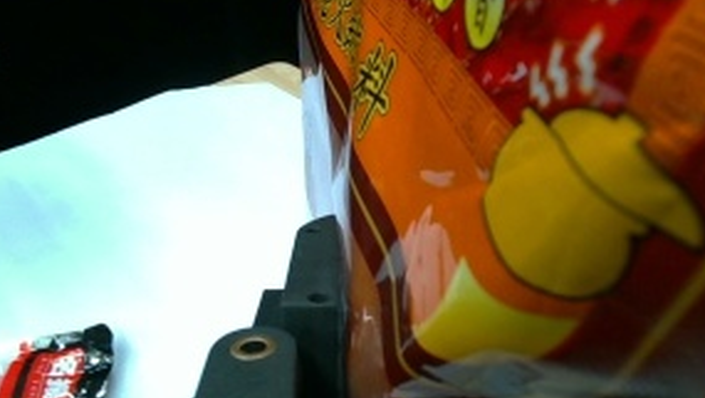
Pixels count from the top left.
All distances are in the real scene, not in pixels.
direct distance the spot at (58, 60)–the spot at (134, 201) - 95.0 centimetres
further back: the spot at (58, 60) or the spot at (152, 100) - The spot at (58, 60)
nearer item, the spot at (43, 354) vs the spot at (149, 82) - The spot at (43, 354)
